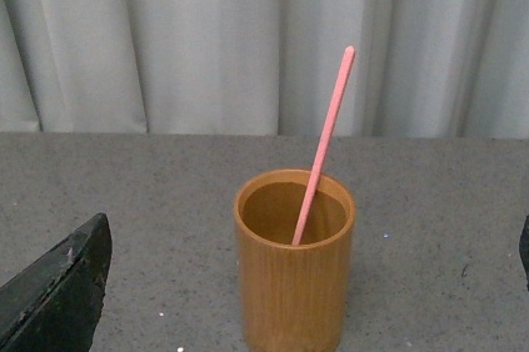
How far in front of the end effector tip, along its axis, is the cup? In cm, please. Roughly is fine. 15
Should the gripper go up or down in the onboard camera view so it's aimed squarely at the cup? down
